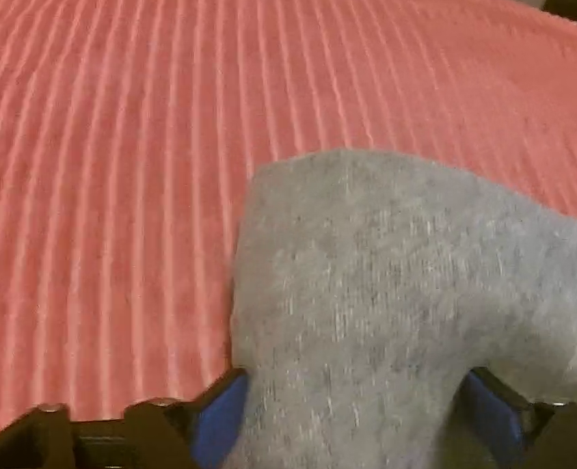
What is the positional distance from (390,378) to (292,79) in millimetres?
195

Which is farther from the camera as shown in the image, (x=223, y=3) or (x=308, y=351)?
(x=223, y=3)

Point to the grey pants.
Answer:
(423, 279)

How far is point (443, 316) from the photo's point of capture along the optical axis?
0.430ft

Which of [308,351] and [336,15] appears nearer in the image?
[308,351]

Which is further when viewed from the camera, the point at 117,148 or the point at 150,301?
the point at 117,148

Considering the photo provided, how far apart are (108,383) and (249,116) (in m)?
0.145

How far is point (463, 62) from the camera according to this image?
33.0 centimetres

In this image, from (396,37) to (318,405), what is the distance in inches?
11.01

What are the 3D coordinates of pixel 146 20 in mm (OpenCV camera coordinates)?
(-88, -129, 286)

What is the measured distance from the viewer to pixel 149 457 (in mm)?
79

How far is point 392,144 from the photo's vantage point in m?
0.260

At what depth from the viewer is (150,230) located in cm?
20.2

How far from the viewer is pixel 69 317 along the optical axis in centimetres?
17.4

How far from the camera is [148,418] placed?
93 millimetres

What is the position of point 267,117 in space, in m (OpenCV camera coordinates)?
(-0.011, -0.058, 0.254)

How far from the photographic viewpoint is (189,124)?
0.792 feet

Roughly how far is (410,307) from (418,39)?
10.34 inches
